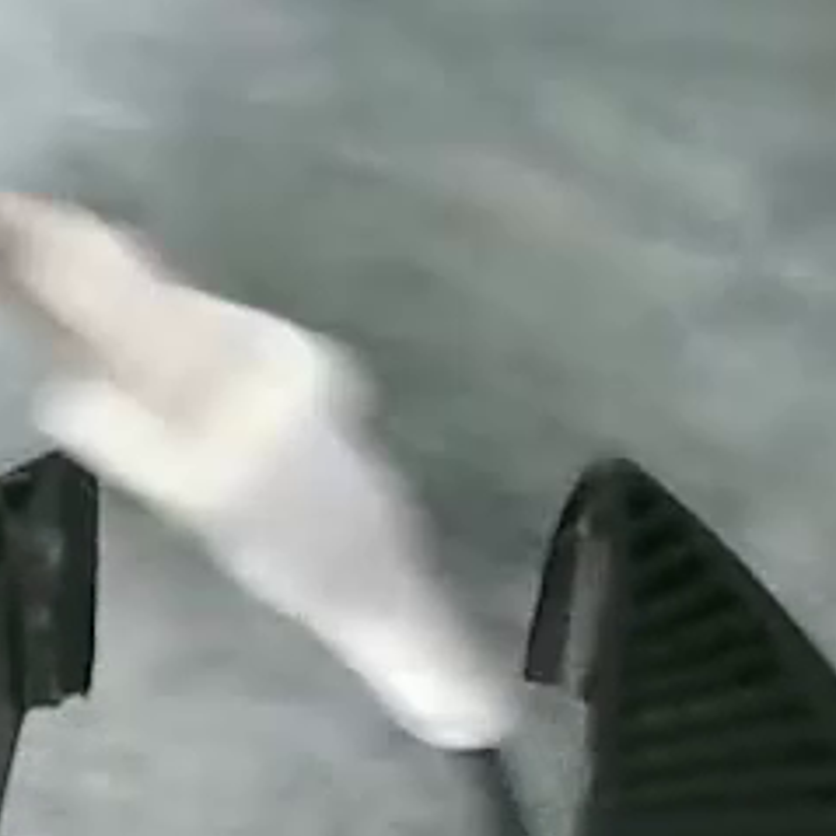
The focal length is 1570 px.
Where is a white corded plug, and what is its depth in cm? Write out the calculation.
Location: (201, 404)
Opposite edges: (196, 535), (345, 354)
Size in the image = sqrt((345 - 196)**2 + (535 - 354)**2) = 234 px
Physical size ~ 1.7 cm
Distance = focal length * physical size / size in the image = 1570 * 1.7 / 234 = 11.4 cm
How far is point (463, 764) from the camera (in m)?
0.138
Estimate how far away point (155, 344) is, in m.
0.116
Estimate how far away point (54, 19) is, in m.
0.108
